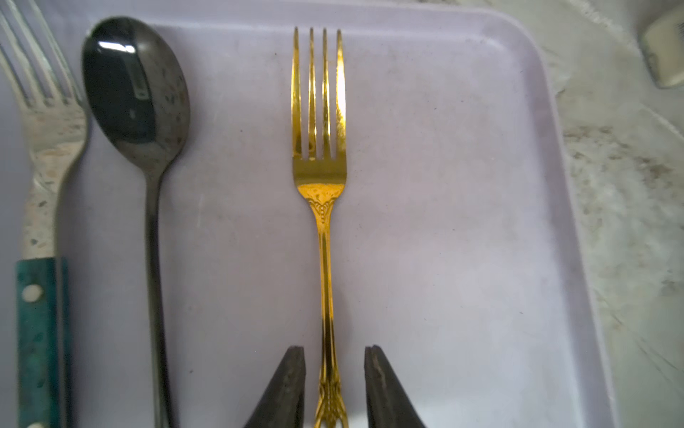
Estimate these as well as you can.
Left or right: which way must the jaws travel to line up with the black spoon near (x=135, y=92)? Hmm, left.
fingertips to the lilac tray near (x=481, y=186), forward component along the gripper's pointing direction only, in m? The lilac tray near (x=481, y=186) is 0.057 m ahead.
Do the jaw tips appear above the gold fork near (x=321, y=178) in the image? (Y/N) N.
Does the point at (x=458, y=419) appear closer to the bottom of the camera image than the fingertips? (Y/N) Y.
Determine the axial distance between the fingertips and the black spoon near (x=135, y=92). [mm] 46 mm or so.
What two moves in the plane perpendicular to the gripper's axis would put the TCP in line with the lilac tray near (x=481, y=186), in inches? The alignment correction needed for the lilac tray near (x=481, y=186) in the end effector's frame is 3.0 in to the right and 1.8 in up.
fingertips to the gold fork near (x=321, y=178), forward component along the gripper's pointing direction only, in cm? Roughly 4.6 cm ahead of the tips.
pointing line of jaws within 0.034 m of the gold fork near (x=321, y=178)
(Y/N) N
